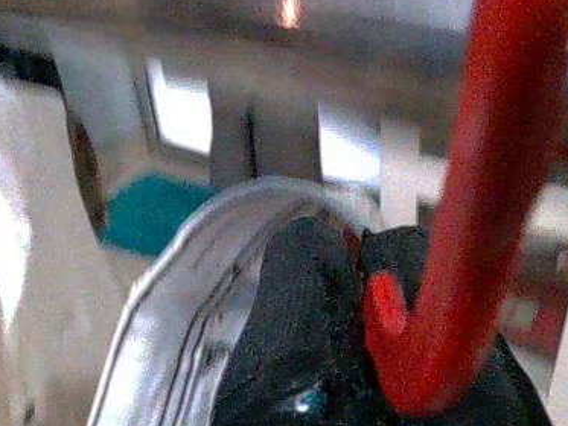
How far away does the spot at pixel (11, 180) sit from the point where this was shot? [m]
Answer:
0.26
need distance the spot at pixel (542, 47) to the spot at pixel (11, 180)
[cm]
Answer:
24
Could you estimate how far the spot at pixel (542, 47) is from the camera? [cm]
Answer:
6
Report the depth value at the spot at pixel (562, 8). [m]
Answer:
0.05
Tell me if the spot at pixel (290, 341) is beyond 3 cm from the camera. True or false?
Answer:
True.
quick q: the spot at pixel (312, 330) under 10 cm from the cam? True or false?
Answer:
True.
